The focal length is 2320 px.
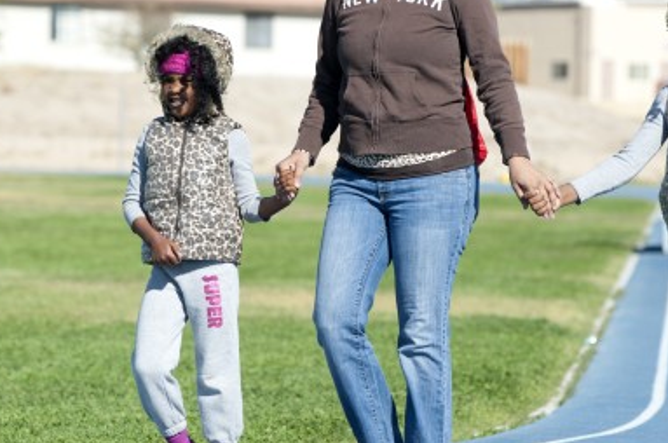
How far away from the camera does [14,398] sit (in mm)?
13552

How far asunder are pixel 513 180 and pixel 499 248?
2283 centimetres

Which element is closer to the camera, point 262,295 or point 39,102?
point 262,295

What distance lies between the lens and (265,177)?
183ft

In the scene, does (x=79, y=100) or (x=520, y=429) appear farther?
(x=79, y=100)

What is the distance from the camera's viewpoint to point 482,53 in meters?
8.46

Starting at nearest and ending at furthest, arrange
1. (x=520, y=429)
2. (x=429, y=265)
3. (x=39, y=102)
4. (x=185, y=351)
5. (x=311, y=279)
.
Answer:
(x=429, y=265)
(x=520, y=429)
(x=185, y=351)
(x=311, y=279)
(x=39, y=102)

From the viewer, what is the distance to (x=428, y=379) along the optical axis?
28.0ft

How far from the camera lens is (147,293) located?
8891mm

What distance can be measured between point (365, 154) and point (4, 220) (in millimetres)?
27854

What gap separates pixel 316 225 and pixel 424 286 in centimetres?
2854

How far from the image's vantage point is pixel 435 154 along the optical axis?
27.8ft

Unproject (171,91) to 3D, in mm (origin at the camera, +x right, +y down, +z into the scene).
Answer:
(-633, -507, 9019)

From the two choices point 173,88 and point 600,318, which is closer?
point 173,88

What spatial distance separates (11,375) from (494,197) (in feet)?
117

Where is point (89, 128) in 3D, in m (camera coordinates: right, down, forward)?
(-7.27, -2.78, 68.81)

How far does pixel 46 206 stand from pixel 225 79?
32097mm

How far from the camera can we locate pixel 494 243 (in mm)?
32509

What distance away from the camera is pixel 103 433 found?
466 inches

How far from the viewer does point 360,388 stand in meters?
8.60

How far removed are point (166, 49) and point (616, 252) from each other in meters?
22.5

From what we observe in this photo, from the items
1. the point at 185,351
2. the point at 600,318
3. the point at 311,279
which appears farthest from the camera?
the point at 311,279

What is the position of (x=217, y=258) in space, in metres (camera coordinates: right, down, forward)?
(-0.45, 0.14, 8.89)
